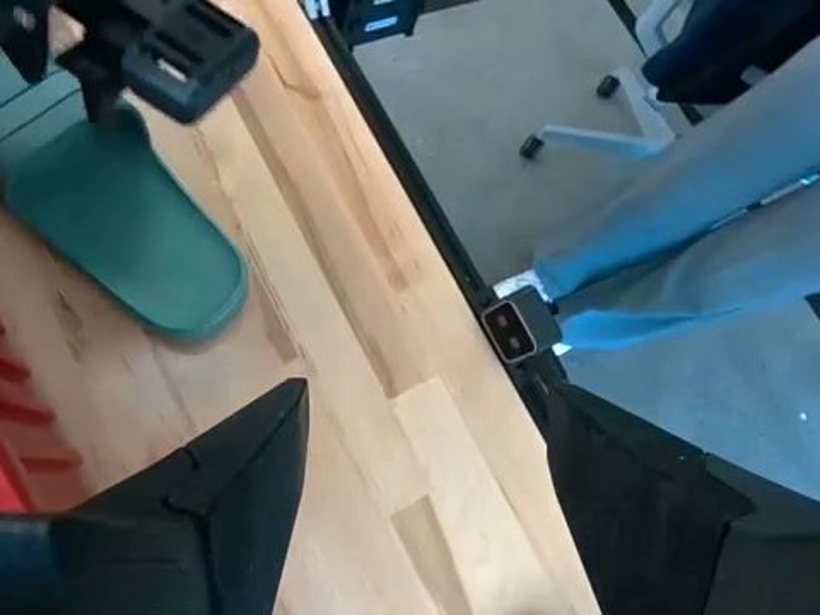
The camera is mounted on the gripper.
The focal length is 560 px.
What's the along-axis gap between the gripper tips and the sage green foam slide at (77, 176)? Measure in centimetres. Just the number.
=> 27.0
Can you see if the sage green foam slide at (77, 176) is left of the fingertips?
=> yes
